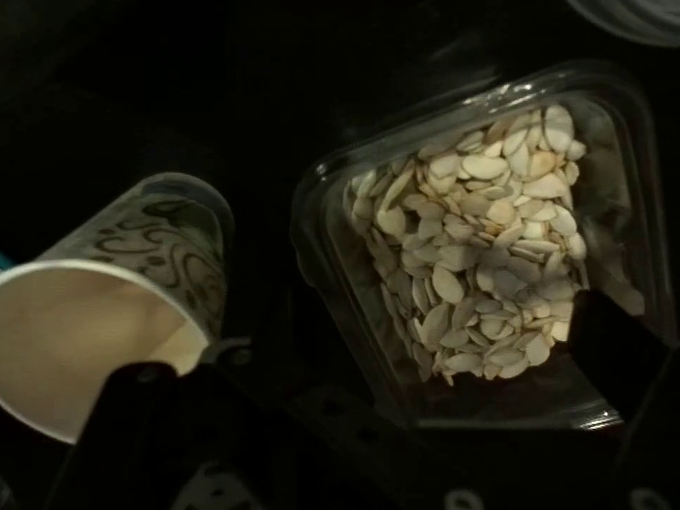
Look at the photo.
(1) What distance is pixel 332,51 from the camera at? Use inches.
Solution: Pixel 332,51 lies at roughly 9.4 inches from the camera.
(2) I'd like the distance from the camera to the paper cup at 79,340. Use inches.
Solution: The depth of the paper cup at 79,340 is 8.6 inches.
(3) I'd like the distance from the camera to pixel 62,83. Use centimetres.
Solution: In this image, the depth of pixel 62,83 is roughly 24.3 centimetres.
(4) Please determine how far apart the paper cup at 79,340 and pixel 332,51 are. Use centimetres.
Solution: The Euclidean distance from the paper cup at 79,340 to pixel 332,51 measures 16.9 centimetres.
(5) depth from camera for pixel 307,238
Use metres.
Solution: In this image, the depth of pixel 307,238 is roughly 0.212 metres.
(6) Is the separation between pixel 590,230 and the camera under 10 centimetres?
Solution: no
